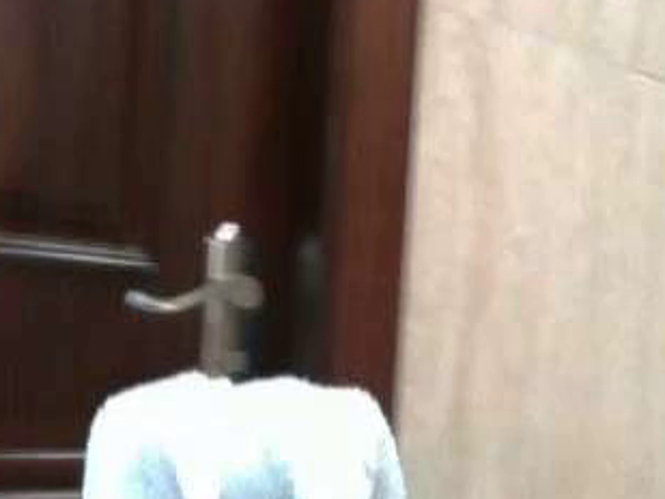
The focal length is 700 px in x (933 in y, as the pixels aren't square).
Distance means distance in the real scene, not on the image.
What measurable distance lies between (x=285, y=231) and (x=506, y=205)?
219 millimetres

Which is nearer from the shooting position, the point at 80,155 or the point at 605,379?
the point at 80,155

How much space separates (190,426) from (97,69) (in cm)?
46.6

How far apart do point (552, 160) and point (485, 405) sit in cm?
20.0

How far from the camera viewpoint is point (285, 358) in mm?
682

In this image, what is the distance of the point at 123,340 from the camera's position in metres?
0.631

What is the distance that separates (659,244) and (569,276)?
5.22 inches

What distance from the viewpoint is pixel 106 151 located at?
0.627m

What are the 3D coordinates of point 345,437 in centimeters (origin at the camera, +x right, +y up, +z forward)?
(0.4, -4.2, 20.6)

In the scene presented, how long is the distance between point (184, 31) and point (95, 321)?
0.713ft

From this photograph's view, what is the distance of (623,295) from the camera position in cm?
77.3

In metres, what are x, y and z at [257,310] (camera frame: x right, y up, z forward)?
(-0.072, -0.045, 0.679)

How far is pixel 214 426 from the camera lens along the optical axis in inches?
8.54

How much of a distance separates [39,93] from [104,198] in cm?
8.7

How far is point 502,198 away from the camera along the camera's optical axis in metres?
0.702

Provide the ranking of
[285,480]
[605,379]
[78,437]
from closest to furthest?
[285,480], [78,437], [605,379]

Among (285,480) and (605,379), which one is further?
(605,379)

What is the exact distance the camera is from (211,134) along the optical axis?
0.664m

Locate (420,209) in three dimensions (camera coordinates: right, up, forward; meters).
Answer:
(0.083, 0.027, 0.661)

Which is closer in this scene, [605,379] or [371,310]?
[371,310]

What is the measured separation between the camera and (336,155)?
0.643 m

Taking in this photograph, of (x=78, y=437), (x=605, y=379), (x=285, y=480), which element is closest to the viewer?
(x=285, y=480)

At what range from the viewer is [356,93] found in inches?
24.66
